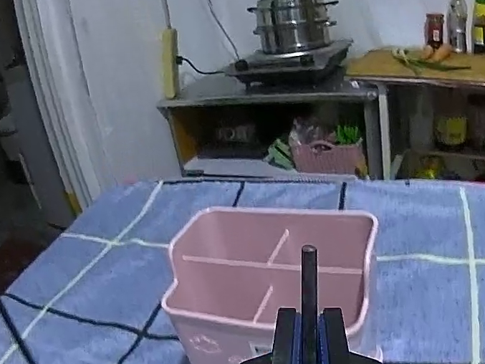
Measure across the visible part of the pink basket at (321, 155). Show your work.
Real size ≈ 22.9 cm
Edges: (292, 157), (364, 158)
Size in pixels = √((364 − 292)² + (158 − 157)²) = 72 px
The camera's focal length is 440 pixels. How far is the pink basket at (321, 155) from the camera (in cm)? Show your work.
Depth = focal length × real size ÷ size in pixels = 440 × 22.9 ÷ 72 = 139.9 cm
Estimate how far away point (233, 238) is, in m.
0.362
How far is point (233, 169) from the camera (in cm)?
151.6
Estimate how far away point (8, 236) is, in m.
2.118
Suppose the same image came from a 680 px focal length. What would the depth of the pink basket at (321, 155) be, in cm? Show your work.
Depth = focal length × real size ÷ size in pixels = 680 × 22.9 ÷ 72 = 216.3 cm
